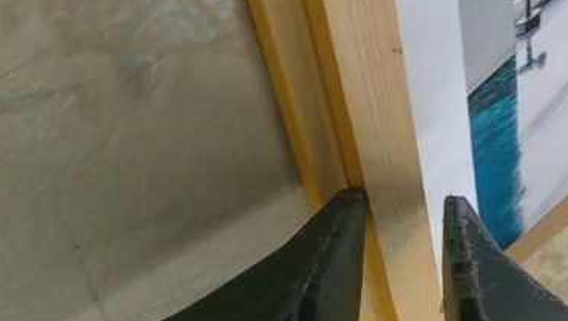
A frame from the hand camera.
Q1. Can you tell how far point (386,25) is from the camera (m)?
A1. Approx. 0.142 m

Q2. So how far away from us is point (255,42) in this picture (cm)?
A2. Approx. 13.5 cm

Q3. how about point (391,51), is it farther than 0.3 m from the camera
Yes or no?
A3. No

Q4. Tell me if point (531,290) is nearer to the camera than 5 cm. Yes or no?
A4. No

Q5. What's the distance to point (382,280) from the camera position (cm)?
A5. Approx. 18.5 cm

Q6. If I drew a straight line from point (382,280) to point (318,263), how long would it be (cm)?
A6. Approx. 8.7 cm

